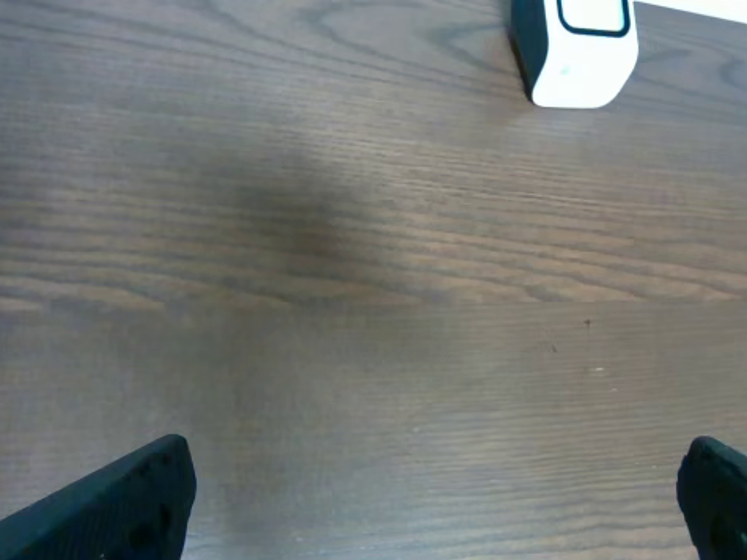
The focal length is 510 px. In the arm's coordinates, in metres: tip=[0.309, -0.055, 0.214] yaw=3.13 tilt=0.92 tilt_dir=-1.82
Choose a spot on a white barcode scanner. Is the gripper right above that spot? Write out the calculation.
White barcode scanner: pixel (574, 33)
Going straight down, the gripper lands at: (317, 497)
Offset right in the image ~ 0.158 m
Offset up in the image ~ 0.341 m
Image right, in the arm's axes = (cos(yaw), sin(yaw)) = (cos(3.13), sin(3.13)) = (-1.000, 0.012)
Image up, in the arm's axes = (-sin(yaw), cos(yaw)) = (-0.012, -1.000)
Move = offset right * image right + offset up * image up = 0.158 * (-1.000, 0.012) + 0.341 * (-0.012, -1.000) = (-0.162, -0.339) m
Goal = tip + move = (0.309, -0.055) + (-0.162, -0.339) = (0.147, -0.394) m
Length of the move = sqrt((-0.162)**2 + (-0.339)**2) = 0.376 m
Lined up (within 0.02 m)? 0.376 >= 0.02, so no
